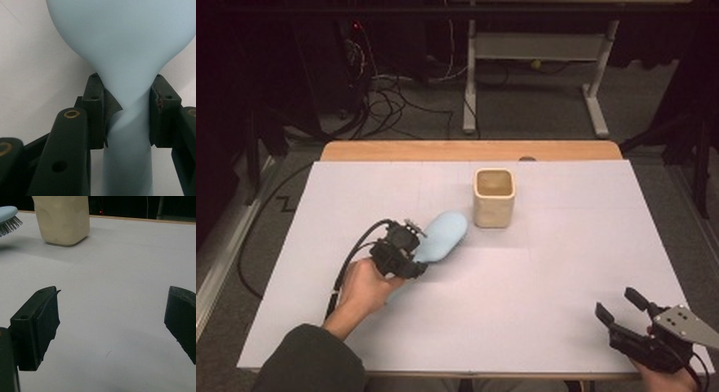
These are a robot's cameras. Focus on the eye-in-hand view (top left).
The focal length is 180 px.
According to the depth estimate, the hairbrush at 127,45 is 0.07 m from the camera.
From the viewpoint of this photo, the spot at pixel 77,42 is 0.08 m away.
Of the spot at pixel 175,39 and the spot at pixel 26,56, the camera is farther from the spot at pixel 26,56.
